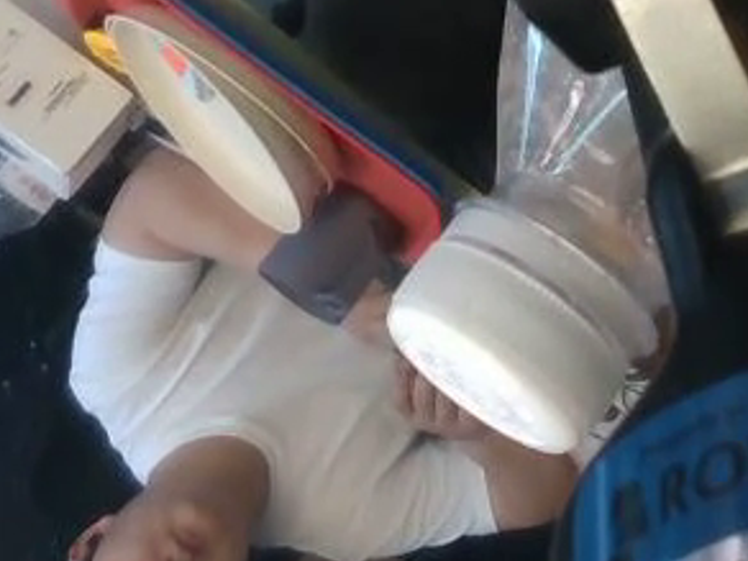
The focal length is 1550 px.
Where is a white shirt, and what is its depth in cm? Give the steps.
Position in the image: (190, 352)
Endpoints: (81, 316), (492, 530)
Size in pixels = sqrt((492 - 81)^2 + (530 - 316)^2) = 463 px
Physical size: about 53.8 cm
Distance from the camera = focal length * physical size / size in pixels = 1550 * 53.8 / 463 = 180.1 cm
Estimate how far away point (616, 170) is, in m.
0.209
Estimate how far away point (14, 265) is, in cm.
382.0
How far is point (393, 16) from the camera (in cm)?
153.9
